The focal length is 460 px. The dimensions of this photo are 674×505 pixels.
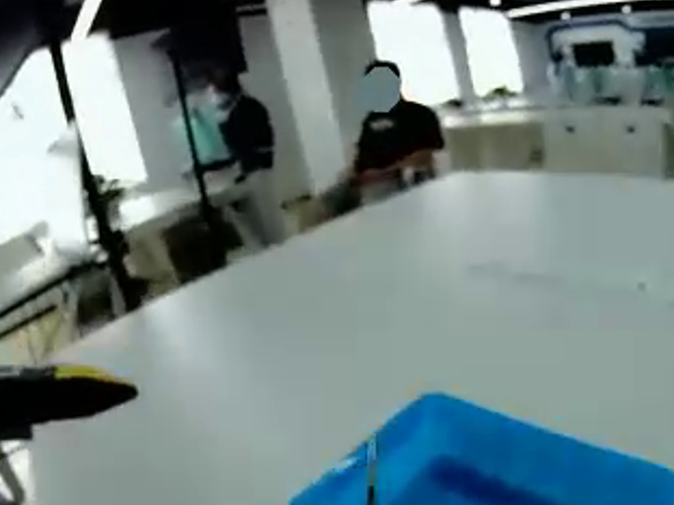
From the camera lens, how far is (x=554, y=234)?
638mm

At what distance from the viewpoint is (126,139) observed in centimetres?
385.9

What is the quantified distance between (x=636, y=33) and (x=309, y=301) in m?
5.660

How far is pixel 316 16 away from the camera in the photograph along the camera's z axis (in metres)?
3.653

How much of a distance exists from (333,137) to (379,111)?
1.683 m

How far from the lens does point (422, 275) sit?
0.606m

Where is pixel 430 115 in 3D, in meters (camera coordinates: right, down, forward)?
(0.494, -0.743, 2.346)

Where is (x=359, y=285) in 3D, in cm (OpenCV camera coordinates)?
(3.1, 4.5, 61.7)

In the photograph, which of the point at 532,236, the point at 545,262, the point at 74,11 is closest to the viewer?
the point at 545,262

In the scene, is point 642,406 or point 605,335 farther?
point 605,335

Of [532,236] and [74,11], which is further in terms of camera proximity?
[74,11]

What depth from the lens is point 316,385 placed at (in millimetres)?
414

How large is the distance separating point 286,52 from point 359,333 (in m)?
4.103

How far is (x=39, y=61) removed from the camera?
3.220 m

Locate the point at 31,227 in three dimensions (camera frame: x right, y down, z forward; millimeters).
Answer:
(-2706, -285, 3405)

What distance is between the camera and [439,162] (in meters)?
2.514

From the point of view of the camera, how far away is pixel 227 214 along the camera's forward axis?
7.761ft

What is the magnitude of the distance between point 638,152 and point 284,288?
2326 millimetres

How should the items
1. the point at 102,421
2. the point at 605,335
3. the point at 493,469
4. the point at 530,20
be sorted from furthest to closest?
the point at 530,20, the point at 102,421, the point at 605,335, the point at 493,469

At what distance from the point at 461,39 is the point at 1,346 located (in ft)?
20.855

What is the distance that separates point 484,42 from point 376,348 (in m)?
6.330

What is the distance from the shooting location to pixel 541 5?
529.5 cm

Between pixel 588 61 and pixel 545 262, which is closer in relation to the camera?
pixel 545 262
